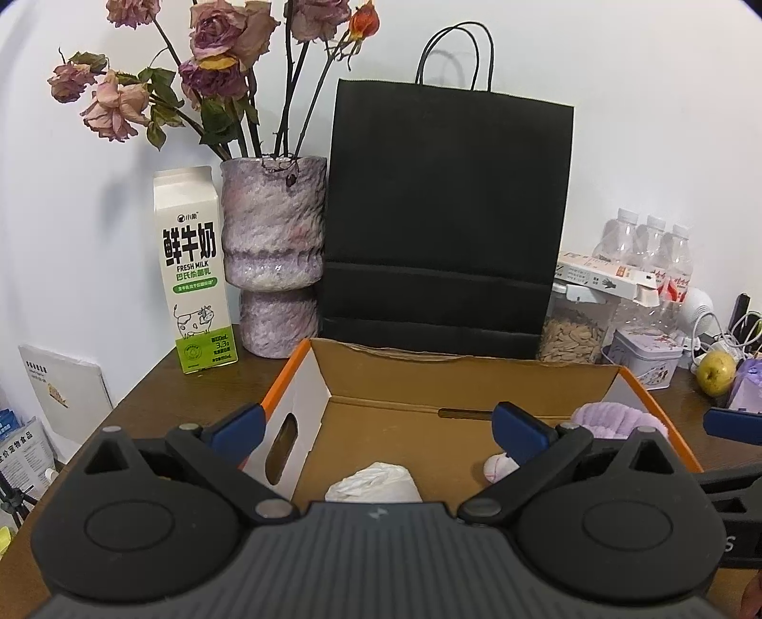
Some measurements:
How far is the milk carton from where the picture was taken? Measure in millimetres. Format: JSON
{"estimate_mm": 326}
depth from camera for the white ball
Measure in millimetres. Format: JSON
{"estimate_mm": 241}
